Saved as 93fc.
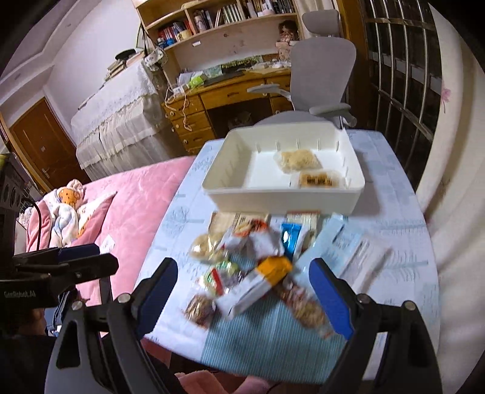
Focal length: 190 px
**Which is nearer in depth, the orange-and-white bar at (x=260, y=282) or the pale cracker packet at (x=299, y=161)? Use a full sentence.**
Of the pale cracker packet at (x=299, y=161) and the orange-and-white bar at (x=260, y=282), the one nearer the lens is the orange-and-white bar.

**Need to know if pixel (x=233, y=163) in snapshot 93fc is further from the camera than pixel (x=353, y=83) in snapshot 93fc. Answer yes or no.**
No

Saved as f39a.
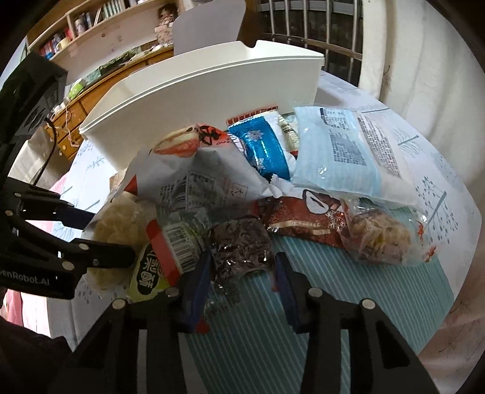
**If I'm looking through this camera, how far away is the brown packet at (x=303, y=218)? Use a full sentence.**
The camera's distance to the brown packet at (x=303, y=218) comes out to 13.2 centimeters.

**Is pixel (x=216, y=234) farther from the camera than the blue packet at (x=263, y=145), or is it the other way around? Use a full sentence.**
In terms of distance to the camera, between pixel (x=216, y=234) and the blue packet at (x=263, y=145) the larger belongs to the blue packet at (x=263, y=145).

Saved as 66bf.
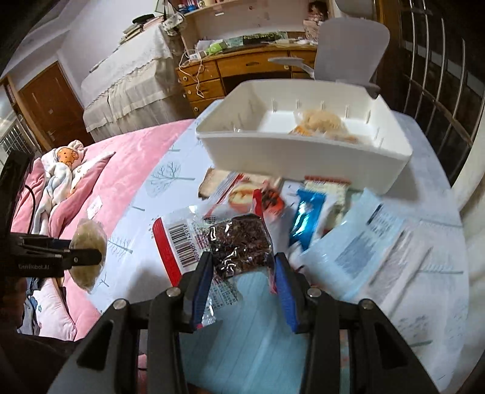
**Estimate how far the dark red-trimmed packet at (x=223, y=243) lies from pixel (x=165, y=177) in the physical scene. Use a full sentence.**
Taking depth into account, pixel (x=165, y=177) and the dark red-trimmed packet at (x=223, y=243) are 29.8 centimeters apart.

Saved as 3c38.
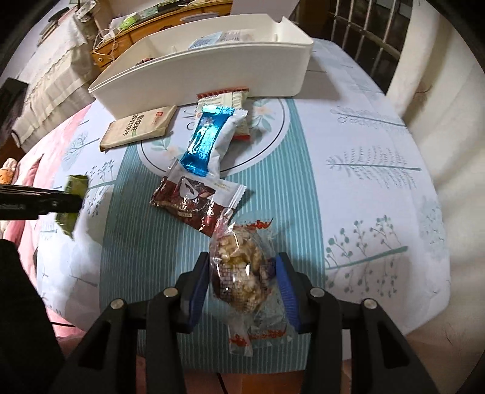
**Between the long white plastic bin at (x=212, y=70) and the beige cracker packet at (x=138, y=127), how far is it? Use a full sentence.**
From the beige cracker packet at (x=138, y=127) to the long white plastic bin at (x=212, y=70) it is 12.2 centimeters.

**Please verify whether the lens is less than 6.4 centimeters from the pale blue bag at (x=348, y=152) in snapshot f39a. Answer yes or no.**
No

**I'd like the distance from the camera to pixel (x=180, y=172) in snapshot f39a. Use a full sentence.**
Along the camera's viewing axis, pixel (x=180, y=172) in snapshot f39a is 10.8 centimeters out.

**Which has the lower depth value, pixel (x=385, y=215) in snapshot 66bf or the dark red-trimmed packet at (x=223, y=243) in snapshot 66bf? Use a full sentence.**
From the camera's viewpoint, the closer of pixel (x=385, y=215) in snapshot 66bf and the dark red-trimmed packet at (x=223, y=243) in snapshot 66bf is the dark red-trimmed packet at (x=223, y=243) in snapshot 66bf.

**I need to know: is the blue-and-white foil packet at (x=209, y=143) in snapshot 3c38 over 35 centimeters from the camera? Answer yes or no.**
No

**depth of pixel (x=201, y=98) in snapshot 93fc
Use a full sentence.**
The range from the camera to pixel (x=201, y=98) in snapshot 93fc is 116.7 centimeters.

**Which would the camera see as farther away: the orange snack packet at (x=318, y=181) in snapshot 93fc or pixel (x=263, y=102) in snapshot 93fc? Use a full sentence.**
Depth comparison of the orange snack packet at (x=318, y=181) in snapshot 93fc and pixel (x=263, y=102) in snapshot 93fc: the farther is pixel (x=263, y=102) in snapshot 93fc.

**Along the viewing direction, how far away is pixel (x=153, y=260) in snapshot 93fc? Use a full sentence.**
The camera sees pixel (x=153, y=260) in snapshot 93fc at a depth of 39.7 centimeters.

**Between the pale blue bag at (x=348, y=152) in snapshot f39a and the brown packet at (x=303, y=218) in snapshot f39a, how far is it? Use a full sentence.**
As the crow flies, the brown packet at (x=303, y=218) in snapshot f39a to the pale blue bag at (x=348, y=152) in snapshot f39a is 7.5 centimeters.

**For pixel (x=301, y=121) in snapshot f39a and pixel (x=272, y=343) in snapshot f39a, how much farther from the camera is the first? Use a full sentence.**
Along the depth axis, pixel (x=301, y=121) in snapshot f39a lies beyond pixel (x=272, y=343) in snapshot f39a by 8.0 centimeters.

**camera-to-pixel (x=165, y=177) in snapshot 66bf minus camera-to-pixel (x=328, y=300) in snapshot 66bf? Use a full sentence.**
Pixel (x=165, y=177) in snapshot 66bf is more remote from the camera than pixel (x=328, y=300) in snapshot 66bf by 29.8 centimeters.

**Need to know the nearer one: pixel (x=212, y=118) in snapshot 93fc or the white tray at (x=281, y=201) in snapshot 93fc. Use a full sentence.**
Of pixel (x=212, y=118) in snapshot 93fc and the white tray at (x=281, y=201) in snapshot 93fc, nearest the camera position is the white tray at (x=281, y=201) in snapshot 93fc.

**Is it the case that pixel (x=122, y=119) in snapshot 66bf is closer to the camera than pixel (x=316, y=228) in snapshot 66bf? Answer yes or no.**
No

